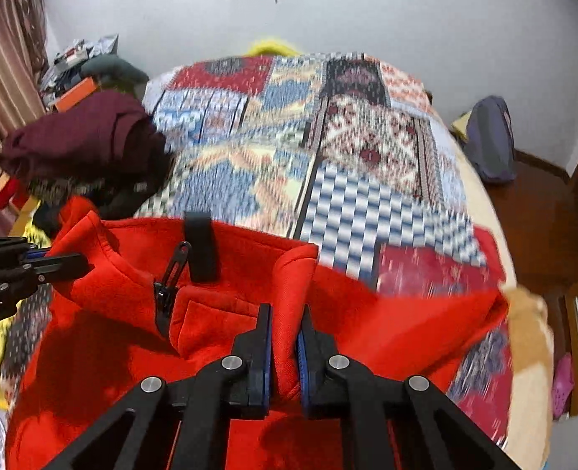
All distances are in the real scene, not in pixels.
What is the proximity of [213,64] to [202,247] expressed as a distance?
25.27 inches

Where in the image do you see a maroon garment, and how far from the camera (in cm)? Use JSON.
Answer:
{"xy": [82, 135], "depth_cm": 25.1}

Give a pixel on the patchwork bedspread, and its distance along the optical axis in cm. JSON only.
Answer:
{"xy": [363, 160], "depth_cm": 39.3}

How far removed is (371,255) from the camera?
0.898ft

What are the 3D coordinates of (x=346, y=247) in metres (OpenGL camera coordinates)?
(0.064, -0.013, -0.278)

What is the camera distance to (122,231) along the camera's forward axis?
0.172 meters

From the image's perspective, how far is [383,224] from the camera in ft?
0.960

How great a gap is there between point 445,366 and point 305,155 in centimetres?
30.3

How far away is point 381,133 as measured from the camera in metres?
0.409

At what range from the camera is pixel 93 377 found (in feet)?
0.478

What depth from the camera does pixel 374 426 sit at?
4.6 cm

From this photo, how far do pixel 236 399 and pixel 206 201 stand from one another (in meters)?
0.277

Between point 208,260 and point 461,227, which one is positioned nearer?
point 208,260

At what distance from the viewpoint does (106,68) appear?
1.003 metres

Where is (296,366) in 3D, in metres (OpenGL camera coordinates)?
(0.003, -0.046, -0.082)

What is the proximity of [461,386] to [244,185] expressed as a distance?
32.8 centimetres

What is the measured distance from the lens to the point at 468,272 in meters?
0.247

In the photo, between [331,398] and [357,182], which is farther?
[357,182]
